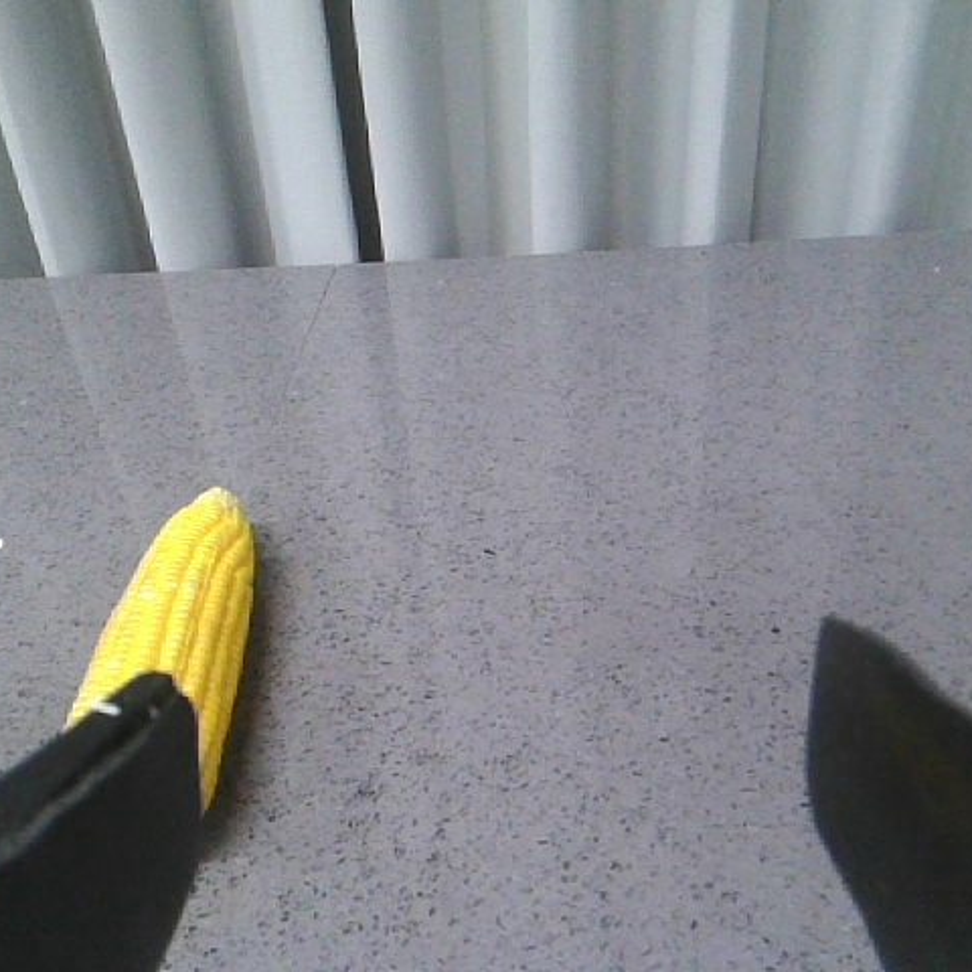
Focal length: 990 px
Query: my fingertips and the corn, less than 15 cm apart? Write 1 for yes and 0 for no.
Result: 0
